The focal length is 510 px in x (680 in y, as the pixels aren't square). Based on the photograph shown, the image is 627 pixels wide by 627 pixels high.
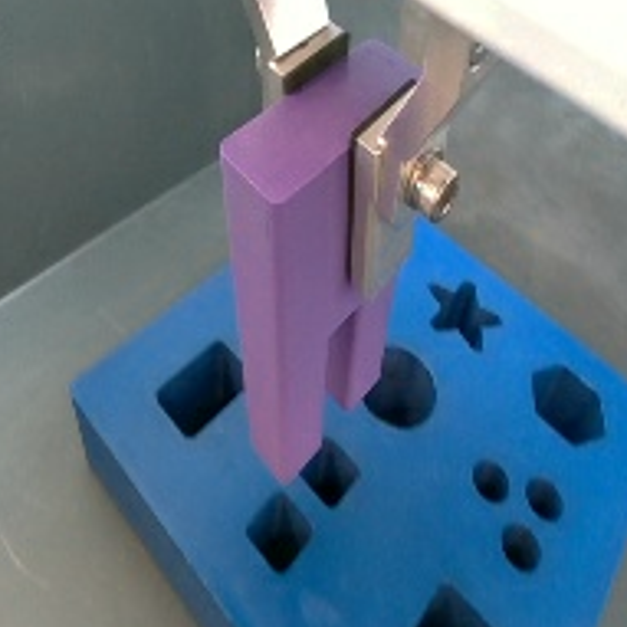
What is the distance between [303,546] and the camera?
23.4 cm

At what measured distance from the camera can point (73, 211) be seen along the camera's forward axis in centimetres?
35.8

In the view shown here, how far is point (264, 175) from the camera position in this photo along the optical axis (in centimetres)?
11.8

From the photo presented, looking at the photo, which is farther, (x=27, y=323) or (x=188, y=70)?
(x=188, y=70)

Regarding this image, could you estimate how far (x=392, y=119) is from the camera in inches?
4.76

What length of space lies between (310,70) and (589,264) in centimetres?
30.8

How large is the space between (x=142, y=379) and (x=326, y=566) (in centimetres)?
11.3

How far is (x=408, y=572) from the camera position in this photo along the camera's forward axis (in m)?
0.22

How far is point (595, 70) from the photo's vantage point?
6.5 centimetres

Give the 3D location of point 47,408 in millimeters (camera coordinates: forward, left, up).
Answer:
(294, 153, -41)

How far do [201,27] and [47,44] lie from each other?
0.390 ft

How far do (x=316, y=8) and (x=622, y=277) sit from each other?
31.5 centimetres

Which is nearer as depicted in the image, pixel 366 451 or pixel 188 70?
pixel 366 451

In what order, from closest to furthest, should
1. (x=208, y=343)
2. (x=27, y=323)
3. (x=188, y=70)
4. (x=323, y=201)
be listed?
(x=323, y=201) → (x=208, y=343) → (x=27, y=323) → (x=188, y=70)

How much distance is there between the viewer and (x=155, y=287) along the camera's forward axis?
356 mm

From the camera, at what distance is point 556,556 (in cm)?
22.8

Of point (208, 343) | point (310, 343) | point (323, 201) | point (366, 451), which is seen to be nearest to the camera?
point (323, 201)

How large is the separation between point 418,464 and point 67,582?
0.17 metres

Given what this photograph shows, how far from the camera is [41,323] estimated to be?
0.33 meters

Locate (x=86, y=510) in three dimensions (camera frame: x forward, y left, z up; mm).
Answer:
(264, 118, -77)

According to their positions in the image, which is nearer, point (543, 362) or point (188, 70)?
point (543, 362)

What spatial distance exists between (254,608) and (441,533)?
0.09 m

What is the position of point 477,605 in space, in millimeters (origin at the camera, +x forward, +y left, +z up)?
(212, -69, -92)
